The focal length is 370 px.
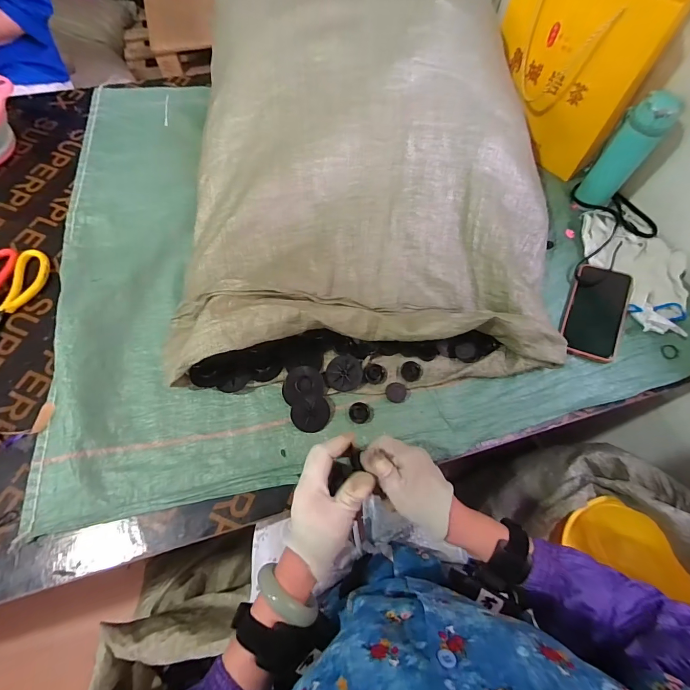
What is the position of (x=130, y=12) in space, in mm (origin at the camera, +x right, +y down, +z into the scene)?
(-1035, -1608, 1828)

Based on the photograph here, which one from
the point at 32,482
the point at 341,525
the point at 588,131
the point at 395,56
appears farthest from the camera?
the point at 588,131

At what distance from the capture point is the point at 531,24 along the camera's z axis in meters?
0.576

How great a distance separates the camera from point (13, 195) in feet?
2.112

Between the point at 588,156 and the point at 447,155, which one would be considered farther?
the point at 588,156

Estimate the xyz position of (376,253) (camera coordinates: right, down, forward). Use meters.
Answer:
(0.045, -0.128, 0.517)

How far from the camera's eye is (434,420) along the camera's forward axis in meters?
0.495

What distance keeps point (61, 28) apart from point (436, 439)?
2.361 metres

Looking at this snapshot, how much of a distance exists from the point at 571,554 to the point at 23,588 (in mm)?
582

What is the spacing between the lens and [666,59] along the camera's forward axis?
1.797 feet

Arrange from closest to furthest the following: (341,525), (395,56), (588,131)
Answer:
(341,525), (395,56), (588,131)

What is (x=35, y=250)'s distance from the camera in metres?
0.589

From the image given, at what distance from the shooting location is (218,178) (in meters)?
0.560

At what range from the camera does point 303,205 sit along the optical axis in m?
0.527

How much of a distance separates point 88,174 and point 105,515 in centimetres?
57.7

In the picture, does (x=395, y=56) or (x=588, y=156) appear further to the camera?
(x=588, y=156)

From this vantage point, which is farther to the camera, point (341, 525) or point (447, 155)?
point (447, 155)

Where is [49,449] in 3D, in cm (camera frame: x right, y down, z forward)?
(-37.0, 13.2, 46.8)

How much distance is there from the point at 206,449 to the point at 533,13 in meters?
0.805

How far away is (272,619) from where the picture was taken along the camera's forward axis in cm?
32.4

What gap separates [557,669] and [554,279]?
515 mm

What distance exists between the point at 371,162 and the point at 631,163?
0.415 meters

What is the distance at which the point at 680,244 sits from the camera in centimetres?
56.2
